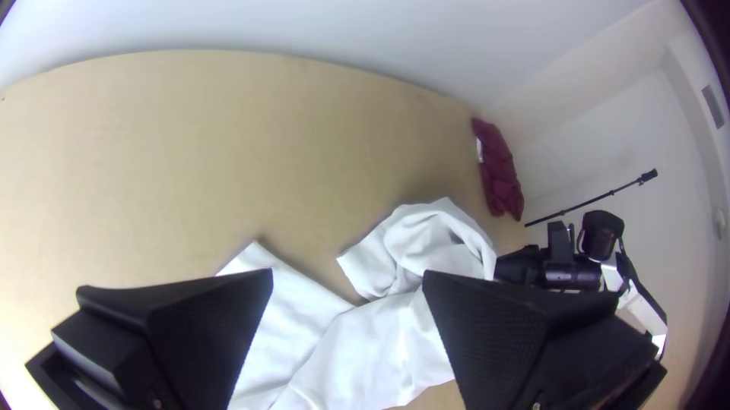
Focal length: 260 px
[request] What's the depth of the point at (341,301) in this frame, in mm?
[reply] 295
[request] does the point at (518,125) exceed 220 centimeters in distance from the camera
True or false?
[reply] false
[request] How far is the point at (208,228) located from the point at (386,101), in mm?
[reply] 393
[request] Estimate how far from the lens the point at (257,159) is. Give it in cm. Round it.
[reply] 30
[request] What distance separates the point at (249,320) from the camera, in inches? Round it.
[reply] 3
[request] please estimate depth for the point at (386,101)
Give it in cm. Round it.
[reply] 48
